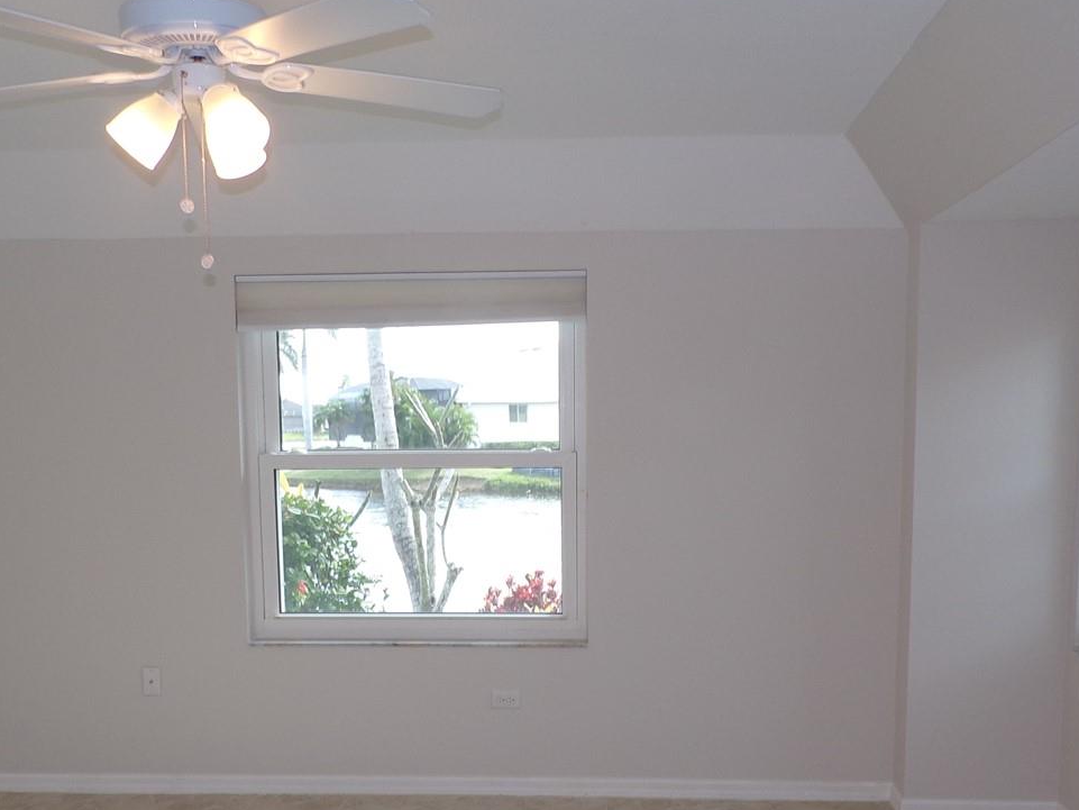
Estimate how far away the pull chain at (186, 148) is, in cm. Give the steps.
Endpoints: (179, 76), (189, 216)
Real size ≈ 27.0 cm
Size in pixels = √((189 - 179)² + (216 - 76)²) = 140 px
Focal length ≈ 1250 px
Depth = focal length · real size / size in pixels = 1250 · 27.0 / 140 = 241.1 cm
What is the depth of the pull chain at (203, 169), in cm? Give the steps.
Endpoints: (206, 146), (207, 272)
Real size ≈ 24.6 cm
Size in pixels = √((207 - 206)² + (272 - 146)²) = 126 px
Depth = focal length · real size / size in pixels = 1250 · 24.6 / 126 = 244.0 cm
